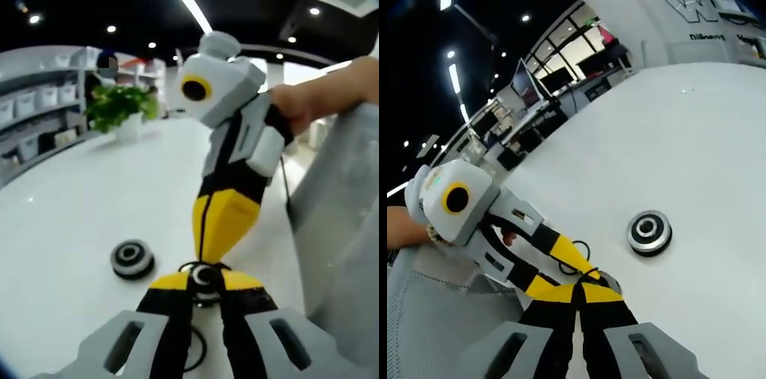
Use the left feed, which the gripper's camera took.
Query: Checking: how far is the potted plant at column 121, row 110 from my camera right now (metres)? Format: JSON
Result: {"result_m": 0.63}
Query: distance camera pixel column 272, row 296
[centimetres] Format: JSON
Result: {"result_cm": 11}
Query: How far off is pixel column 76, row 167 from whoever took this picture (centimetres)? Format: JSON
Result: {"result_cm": 49}
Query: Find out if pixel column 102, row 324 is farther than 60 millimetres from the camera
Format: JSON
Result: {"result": true}
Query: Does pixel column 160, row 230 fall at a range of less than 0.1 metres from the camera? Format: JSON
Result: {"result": false}
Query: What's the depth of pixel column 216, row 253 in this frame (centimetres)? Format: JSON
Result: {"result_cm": 10}
